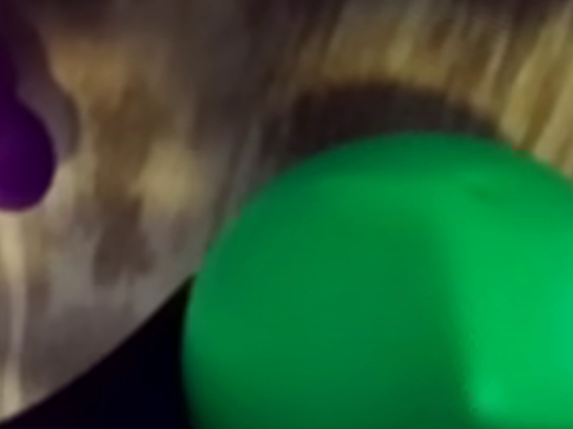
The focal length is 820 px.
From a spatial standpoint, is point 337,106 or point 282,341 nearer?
point 282,341

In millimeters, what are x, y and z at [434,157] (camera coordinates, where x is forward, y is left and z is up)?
(105, -19, 7)

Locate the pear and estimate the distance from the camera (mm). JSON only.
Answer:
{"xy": [430, 328], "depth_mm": 90}

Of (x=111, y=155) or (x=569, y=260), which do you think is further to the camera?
(x=111, y=155)

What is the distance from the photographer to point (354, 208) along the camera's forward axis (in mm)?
100

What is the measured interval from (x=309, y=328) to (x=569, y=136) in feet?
0.287

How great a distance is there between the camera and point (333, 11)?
0.152 meters

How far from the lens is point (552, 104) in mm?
155

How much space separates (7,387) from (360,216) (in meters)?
0.133

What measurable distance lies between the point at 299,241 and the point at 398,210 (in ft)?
0.042

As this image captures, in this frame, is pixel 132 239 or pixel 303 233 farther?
pixel 132 239

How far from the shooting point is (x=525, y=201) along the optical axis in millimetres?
99

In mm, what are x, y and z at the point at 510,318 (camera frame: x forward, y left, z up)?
(90, -25, -12)

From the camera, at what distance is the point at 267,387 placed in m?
0.096

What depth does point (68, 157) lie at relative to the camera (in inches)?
6.73

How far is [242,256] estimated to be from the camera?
0.104m

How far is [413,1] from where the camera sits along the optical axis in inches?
5.90

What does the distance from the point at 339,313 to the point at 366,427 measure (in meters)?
0.014
